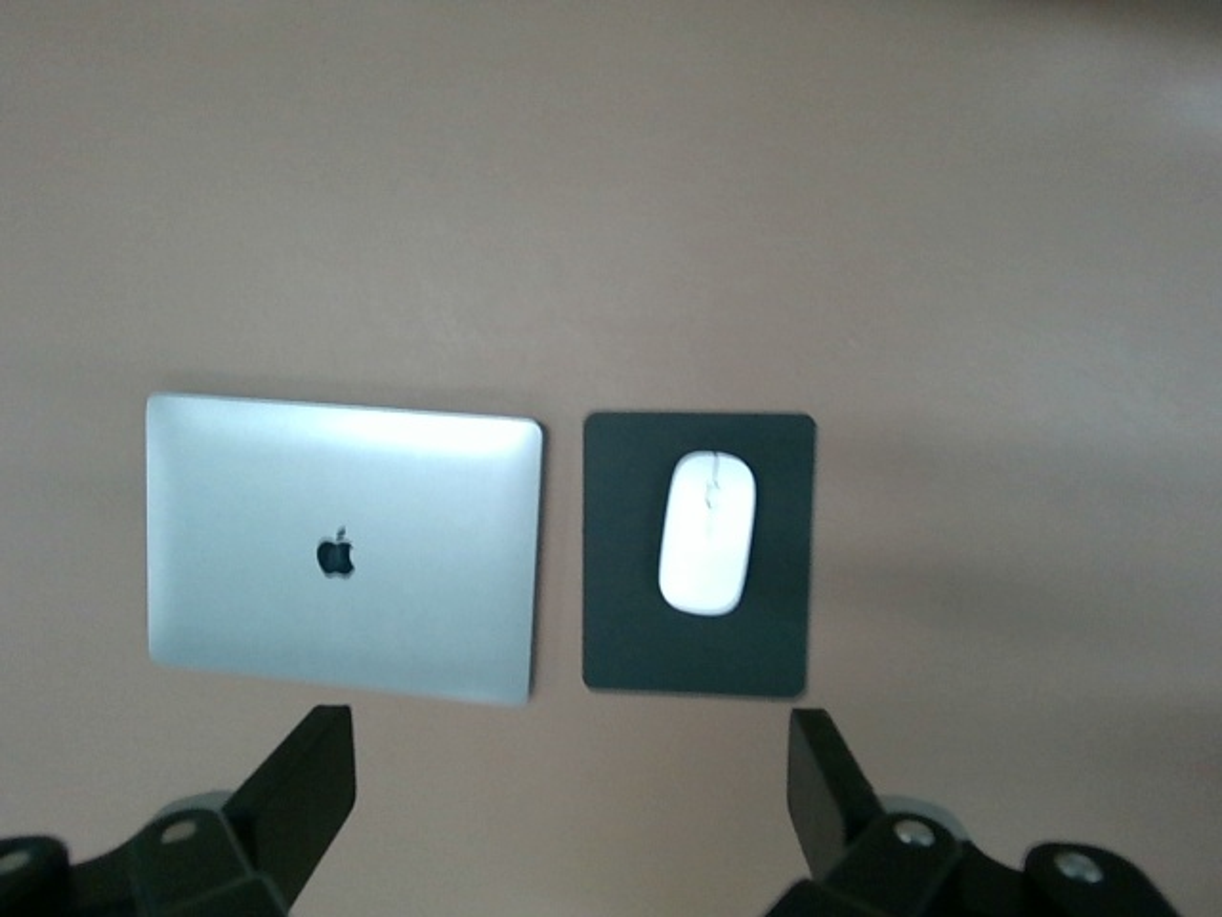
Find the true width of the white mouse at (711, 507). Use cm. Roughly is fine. The real-world width of the white mouse at (711, 507) is close to 6 cm.
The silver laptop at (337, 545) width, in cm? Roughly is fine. The true width of the silver laptop at (337, 545) is 21 cm.
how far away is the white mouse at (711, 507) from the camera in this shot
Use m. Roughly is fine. In this image, the depth of the white mouse at (711, 507) is roughly 0.51 m.
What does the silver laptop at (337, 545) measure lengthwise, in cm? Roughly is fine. Based on the photo, the length of the silver laptop at (337, 545) is estimated at 31 cm.
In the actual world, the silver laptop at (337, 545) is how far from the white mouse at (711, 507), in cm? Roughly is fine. The distance of the silver laptop at (337, 545) from the white mouse at (711, 507) is about 28 cm.
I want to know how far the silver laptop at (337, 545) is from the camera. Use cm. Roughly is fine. Relative to the camera, the silver laptop at (337, 545) sits at a depth of 55 cm.
